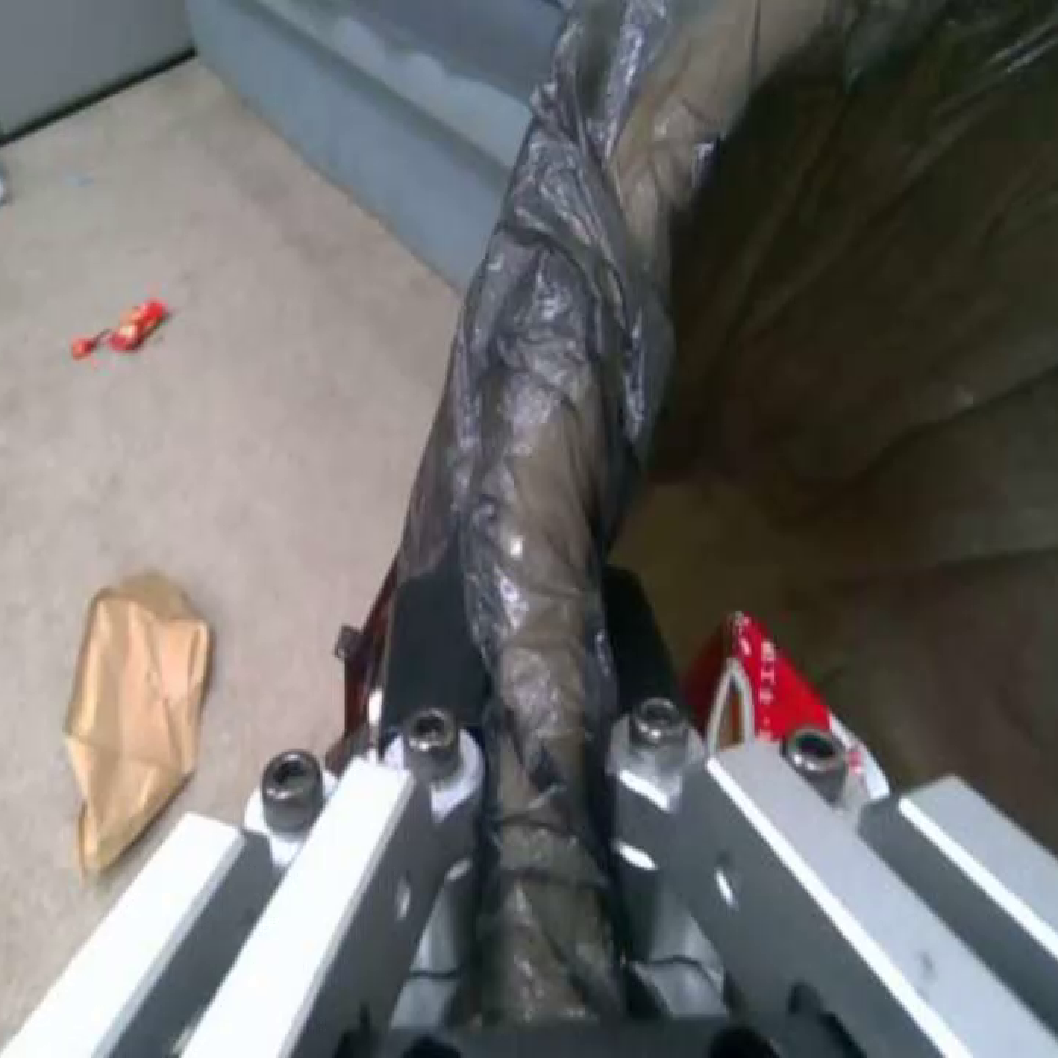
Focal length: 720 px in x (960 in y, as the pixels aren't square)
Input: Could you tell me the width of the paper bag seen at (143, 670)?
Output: Approx. 116 millimetres.
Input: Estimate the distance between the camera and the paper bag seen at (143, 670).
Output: Approx. 633 millimetres.
